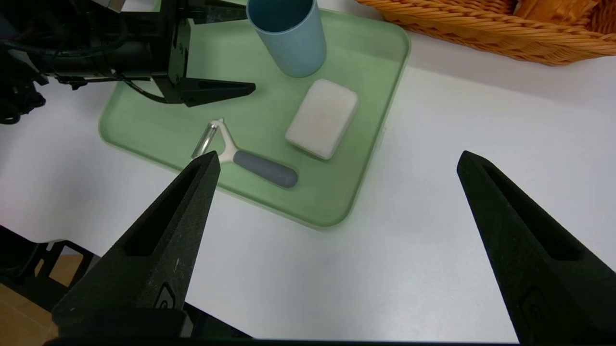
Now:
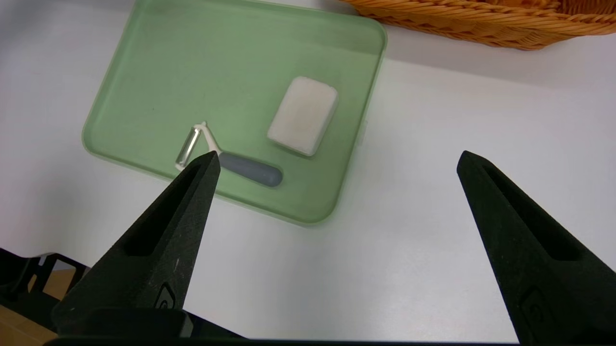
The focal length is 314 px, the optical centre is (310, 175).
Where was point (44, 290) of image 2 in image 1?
[50, 275]
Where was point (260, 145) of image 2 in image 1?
[278, 145]
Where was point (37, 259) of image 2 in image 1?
[45, 245]
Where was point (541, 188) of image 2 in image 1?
[559, 206]
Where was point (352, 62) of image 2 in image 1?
[373, 67]
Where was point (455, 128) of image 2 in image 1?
[475, 140]
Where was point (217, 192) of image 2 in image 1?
[232, 190]
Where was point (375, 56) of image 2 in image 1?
[397, 63]
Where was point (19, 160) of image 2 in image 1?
[35, 145]
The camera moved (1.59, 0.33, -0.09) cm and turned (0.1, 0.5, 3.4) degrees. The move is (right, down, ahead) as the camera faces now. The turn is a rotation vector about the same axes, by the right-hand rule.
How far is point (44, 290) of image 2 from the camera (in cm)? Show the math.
In image 1: (50, 275)
Lens distortion: small
Without the rotation = (50, 275) rotated by (-0.1, -0.5, -3.4) degrees = (52, 292)
Shift in x = 52 - 44 = 8 px, too small to triangulate
Estimated depth ≈ 55.1 cm
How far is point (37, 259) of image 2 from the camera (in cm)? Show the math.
In image 1: (45, 245)
Lens distortion: small
Without the rotation = (45, 245) rotated by (-0.1, -0.5, -3.4) degrees = (45, 262)
Shift in x = 45 - 37 = 8 px, too small to triangulate
Estimated depth ≈ 54.9 cm
